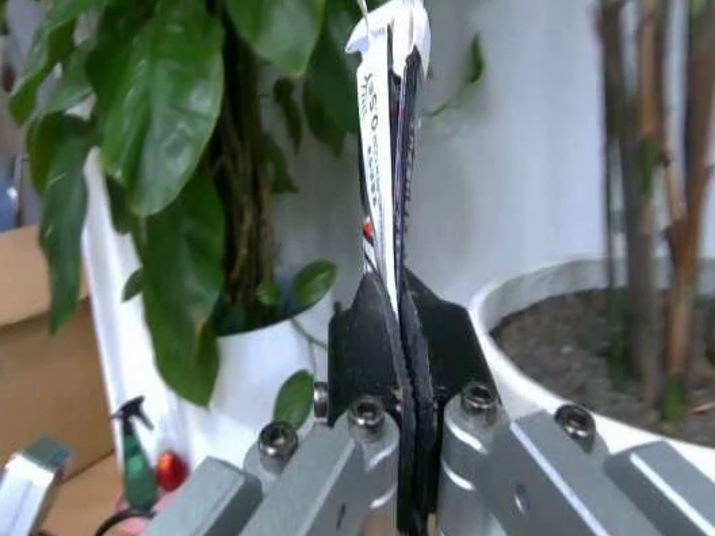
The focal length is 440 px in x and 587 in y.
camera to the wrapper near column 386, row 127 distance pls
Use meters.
approximately 0.131 m

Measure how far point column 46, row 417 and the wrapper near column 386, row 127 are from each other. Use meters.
approximately 1.395 m

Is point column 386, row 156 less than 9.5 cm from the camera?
nope

